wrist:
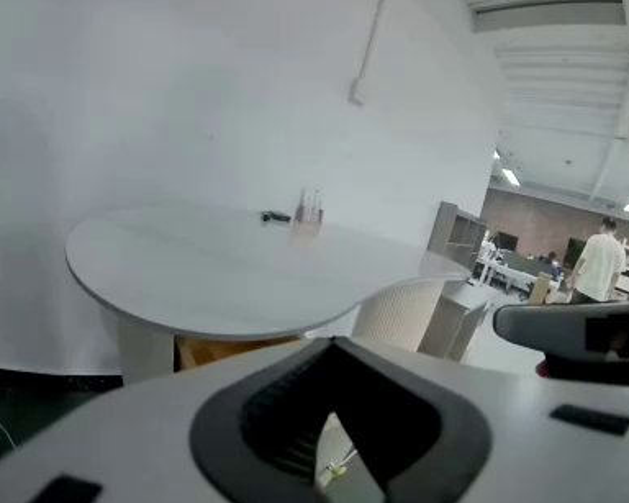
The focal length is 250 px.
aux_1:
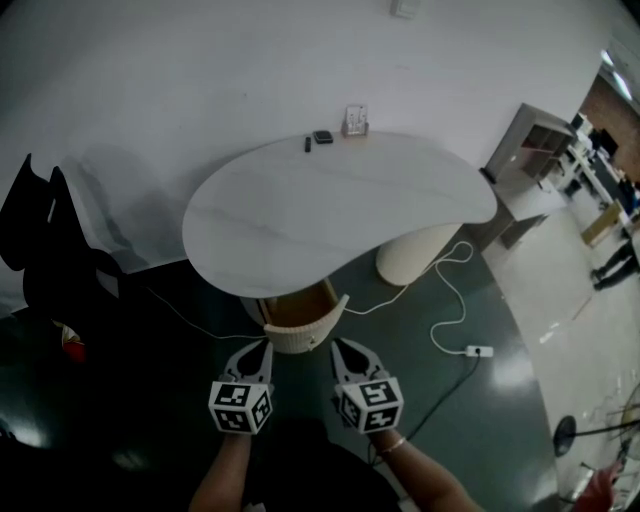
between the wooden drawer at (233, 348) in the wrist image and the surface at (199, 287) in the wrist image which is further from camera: the wooden drawer at (233, 348) in the wrist image
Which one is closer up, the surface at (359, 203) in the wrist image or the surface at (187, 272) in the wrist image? the surface at (187, 272) in the wrist image
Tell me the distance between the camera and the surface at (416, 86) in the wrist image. 39.5 inches
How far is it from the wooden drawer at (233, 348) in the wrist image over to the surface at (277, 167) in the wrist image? 22.2 inches
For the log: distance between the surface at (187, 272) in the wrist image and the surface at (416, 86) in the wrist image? 50.6 inches
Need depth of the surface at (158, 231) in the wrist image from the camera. 16.2 inches
